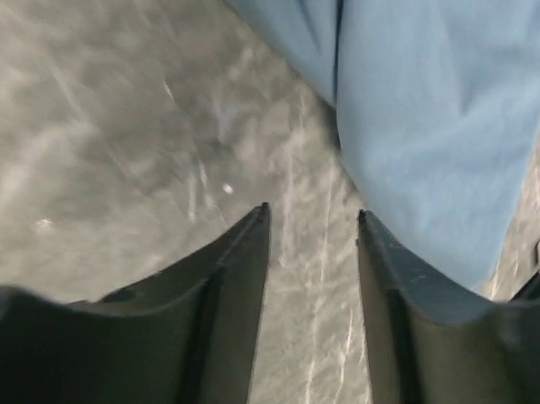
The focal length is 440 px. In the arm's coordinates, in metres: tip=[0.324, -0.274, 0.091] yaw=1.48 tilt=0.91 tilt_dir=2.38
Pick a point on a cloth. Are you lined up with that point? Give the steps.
Cloth: at (437, 16)
Going straight down, the gripper lands at: (218, 174)
Error right in the picture: about 0.096 m
Error up in the picture: about 0.077 m
Picture right, in the arm's axes = (cos(yaw), sin(yaw)) = (cos(1.48), sin(1.48)) = (0.091, 0.996)
Picture up, in the arm's axes = (-sin(yaw), cos(yaw)) = (-0.996, 0.091)
Move = error right * picture right + error up * picture up = 0.096 * (0.091, 0.996) + 0.077 * (-0.996, 0.091) = (-0.068, 0.103) m
Target = tip + move = (0.324, -0.274) + (-0.068, 0.103) = (0.256, -0.171) m
Length of the move = sqrt((-0.068)^2 + 0.103^2) = 0.123 m
Lined up (within 0.02 m)? 0.123 >= 0.02, so no
